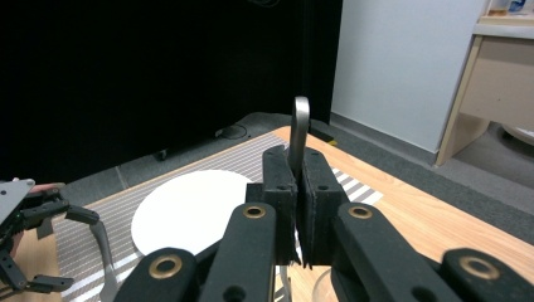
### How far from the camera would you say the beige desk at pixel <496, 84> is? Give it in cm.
116.3 cm

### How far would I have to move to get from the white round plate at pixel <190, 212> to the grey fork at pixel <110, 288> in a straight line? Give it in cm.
14.6 cm

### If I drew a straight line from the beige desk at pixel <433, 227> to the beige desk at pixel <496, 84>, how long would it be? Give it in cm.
114.2 cm

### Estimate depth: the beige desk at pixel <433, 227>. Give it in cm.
39.3 cm

